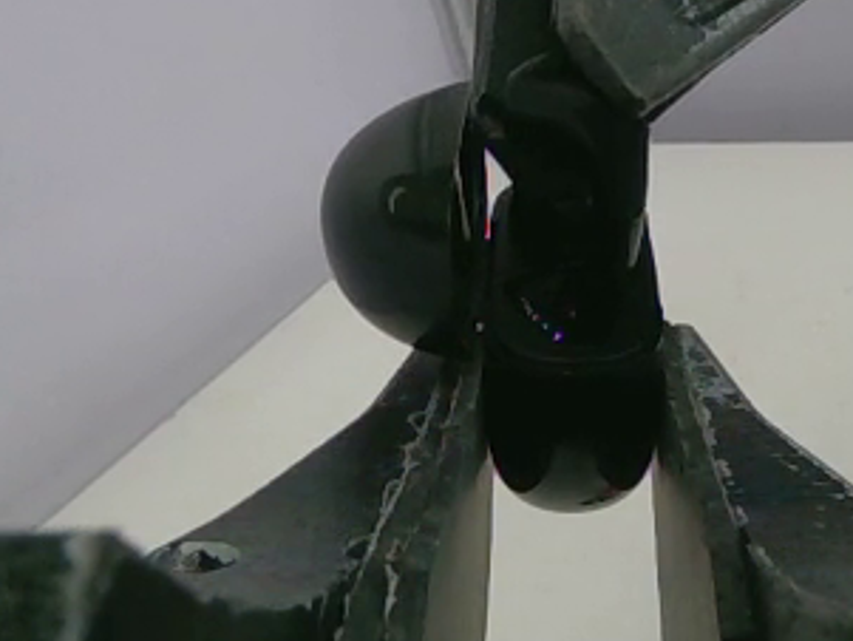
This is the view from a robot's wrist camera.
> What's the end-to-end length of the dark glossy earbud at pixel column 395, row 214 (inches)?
1.1
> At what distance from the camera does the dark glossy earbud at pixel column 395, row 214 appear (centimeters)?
12.0
